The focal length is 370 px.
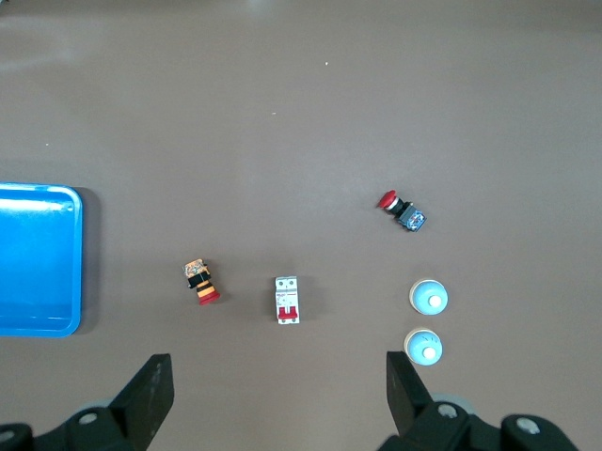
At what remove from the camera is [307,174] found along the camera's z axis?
648 mm

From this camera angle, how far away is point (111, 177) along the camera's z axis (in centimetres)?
64.2

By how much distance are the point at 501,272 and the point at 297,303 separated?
376 mm

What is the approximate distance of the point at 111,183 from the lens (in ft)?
2.107

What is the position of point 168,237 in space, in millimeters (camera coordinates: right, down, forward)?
(-240, 18, 649)

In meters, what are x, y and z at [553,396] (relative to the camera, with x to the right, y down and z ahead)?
(0.466, 0.315, 0.671)

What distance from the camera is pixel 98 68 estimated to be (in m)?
0.633

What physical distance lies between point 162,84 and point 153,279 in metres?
0.347

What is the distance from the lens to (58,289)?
646mm

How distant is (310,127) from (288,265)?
0.817 feet

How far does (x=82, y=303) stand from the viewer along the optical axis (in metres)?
0.651

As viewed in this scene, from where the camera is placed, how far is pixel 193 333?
0.657 m

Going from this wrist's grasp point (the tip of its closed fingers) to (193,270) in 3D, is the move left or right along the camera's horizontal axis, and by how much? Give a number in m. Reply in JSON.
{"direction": "left", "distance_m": 0.178}

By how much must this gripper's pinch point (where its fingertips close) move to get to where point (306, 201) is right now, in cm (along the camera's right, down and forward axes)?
(1.6, -10.5, 48.6)

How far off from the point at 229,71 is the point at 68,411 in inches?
26.82

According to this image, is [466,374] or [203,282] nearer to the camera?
[203,282]

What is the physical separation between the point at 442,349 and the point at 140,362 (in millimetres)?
553

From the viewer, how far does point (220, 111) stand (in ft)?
2.099

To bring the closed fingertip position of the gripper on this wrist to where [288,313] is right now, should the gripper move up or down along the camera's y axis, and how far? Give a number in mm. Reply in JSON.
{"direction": "down", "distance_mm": 80}

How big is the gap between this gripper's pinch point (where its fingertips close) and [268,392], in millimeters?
560

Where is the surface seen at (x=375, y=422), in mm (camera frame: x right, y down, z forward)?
(135, 363, 670)

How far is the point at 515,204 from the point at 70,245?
0.803 meters

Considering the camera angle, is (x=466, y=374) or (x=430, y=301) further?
(x=466, y=374)

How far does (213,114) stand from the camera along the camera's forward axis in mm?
640
